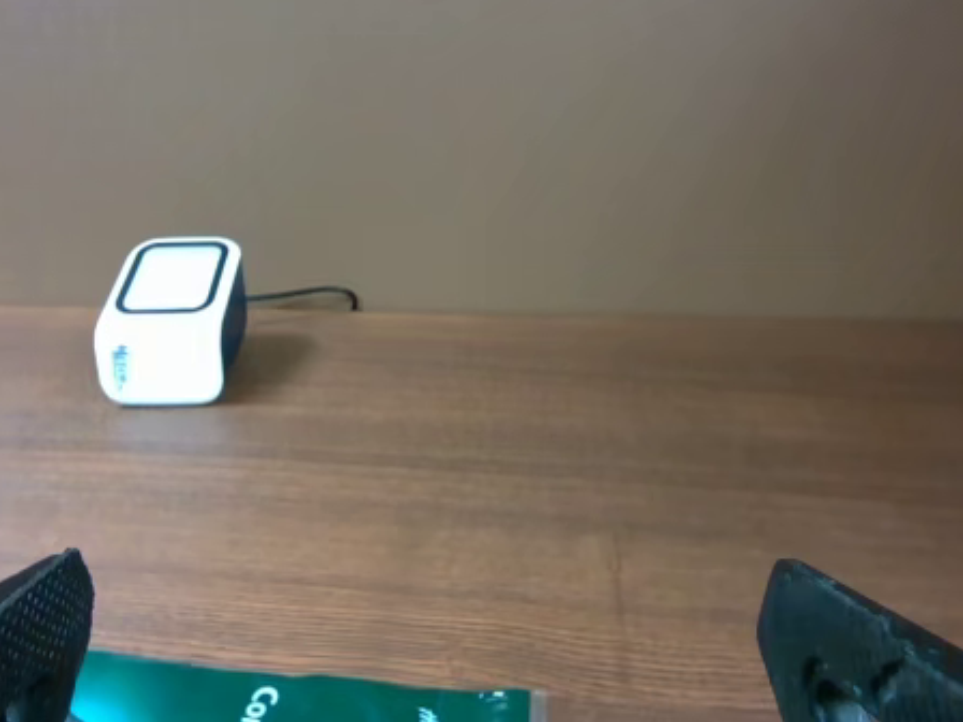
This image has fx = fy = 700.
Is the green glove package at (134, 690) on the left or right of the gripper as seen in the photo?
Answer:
left
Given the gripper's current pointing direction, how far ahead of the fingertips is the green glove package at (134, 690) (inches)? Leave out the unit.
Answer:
4.8
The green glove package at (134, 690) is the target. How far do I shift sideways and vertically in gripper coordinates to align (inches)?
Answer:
4.7 to the left and 6.9 down
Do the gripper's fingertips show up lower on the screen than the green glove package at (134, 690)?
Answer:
no
